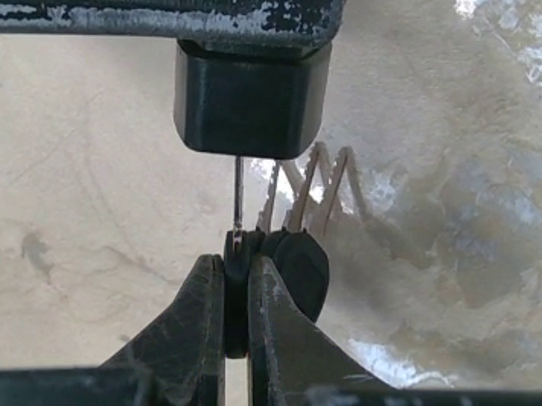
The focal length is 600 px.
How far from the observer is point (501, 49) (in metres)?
0.177

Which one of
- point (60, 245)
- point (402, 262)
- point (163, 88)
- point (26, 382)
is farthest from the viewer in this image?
point (60, 245)

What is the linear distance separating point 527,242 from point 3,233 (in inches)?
8.72

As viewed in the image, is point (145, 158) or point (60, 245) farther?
point (60, 245)

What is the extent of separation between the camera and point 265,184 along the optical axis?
21.3 centimetres

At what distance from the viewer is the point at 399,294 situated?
0.640 ft

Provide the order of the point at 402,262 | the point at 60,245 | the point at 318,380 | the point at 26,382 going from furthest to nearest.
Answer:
1. the point at 60,245
2. the point at 402,262
3. the point at 318,380
4. the point at 26,382

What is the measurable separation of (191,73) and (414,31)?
113 millimetres

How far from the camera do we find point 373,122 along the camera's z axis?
194 millimetres

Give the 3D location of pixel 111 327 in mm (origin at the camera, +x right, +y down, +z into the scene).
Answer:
(-67, 52, 249)

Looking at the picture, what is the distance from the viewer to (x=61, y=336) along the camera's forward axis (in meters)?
0.262

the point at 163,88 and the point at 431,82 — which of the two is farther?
the point at 163,88

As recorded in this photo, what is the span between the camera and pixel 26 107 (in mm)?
261

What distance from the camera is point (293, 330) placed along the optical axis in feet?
0.314

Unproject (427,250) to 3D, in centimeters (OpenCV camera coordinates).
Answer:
(4.9, 1.5, 19.0)

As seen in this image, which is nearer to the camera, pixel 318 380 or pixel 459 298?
pixel 318 380

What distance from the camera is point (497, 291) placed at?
0.182 meters

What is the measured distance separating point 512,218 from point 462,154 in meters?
0.024

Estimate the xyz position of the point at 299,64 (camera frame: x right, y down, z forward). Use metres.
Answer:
(0.004, -0.022, 0.093)

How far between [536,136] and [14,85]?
21.4 centimetres

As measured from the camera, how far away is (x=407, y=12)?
187mm

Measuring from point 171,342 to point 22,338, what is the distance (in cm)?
21.4

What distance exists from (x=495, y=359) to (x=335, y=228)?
0.207 ft
